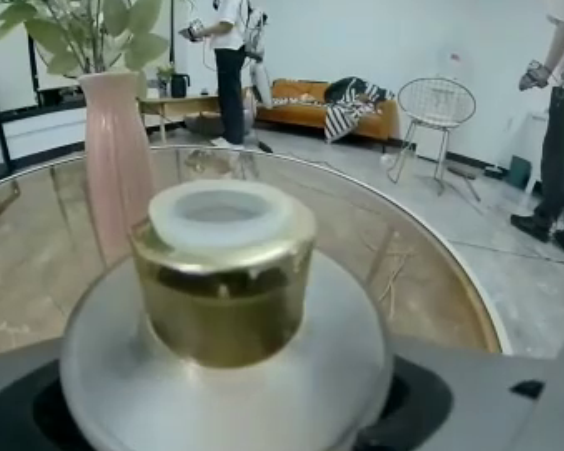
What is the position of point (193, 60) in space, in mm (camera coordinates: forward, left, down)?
(2501, 971, -1976)

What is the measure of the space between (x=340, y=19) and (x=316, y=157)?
1.984 metres

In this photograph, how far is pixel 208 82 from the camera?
2740 millimetres

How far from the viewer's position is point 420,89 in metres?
2.634

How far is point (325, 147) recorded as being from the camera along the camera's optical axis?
8.206 feet

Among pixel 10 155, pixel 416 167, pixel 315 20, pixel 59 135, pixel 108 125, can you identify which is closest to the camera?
pixel 108 125

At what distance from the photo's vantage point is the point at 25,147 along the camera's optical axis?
50.23 inches

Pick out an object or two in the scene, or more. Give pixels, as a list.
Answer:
- white cap (222, 232)

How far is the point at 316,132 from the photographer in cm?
311.2

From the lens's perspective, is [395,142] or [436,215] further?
[395,142]

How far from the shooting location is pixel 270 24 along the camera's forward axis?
281.8 cm

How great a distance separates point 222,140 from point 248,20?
3.377ft

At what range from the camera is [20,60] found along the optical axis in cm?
107.5

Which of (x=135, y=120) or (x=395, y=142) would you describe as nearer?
(x=135, y=120)

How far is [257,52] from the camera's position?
5.784 feet

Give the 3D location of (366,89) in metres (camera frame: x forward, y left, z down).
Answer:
(2.655, -1.015, -1.511)

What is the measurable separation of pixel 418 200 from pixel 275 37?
2.822 meters

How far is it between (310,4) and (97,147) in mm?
3655
